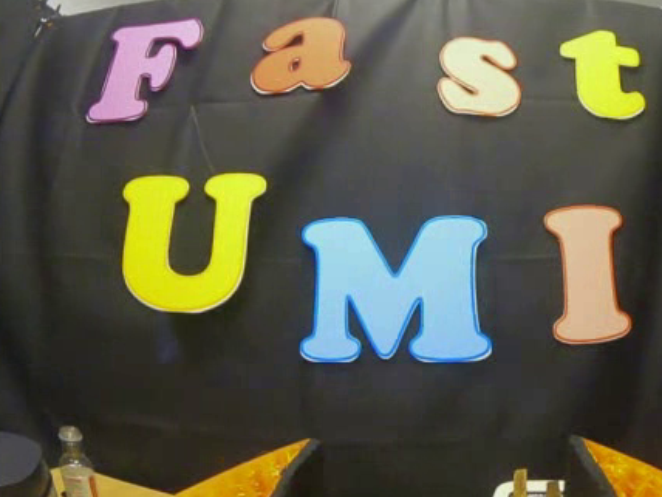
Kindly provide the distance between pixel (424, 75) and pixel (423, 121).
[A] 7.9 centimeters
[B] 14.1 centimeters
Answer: [B]
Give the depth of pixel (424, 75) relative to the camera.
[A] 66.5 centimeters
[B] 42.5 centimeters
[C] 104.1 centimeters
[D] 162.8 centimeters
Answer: [C]
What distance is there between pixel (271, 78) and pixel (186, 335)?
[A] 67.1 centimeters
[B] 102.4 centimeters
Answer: [A]
